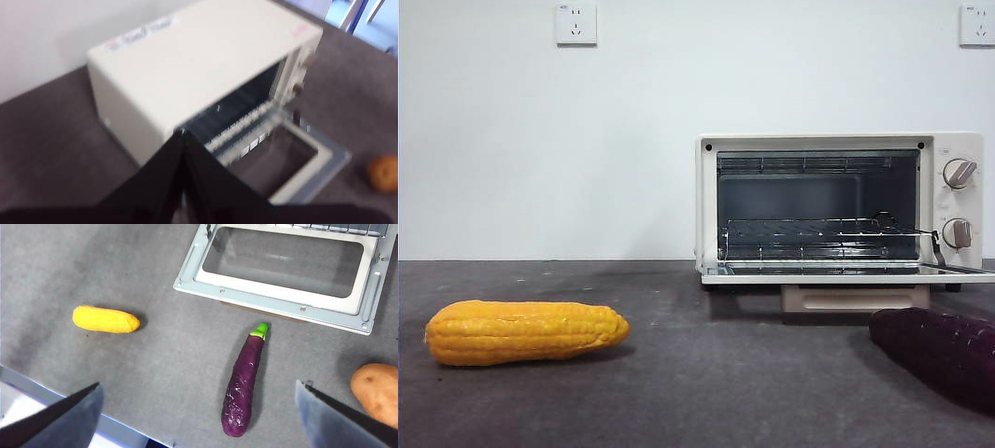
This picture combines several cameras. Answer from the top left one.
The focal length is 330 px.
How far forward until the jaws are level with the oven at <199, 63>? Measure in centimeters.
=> The oven at <199, 63> is 37.9 cm ahead.
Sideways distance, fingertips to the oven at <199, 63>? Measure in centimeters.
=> 2.5 cm right, roughly.
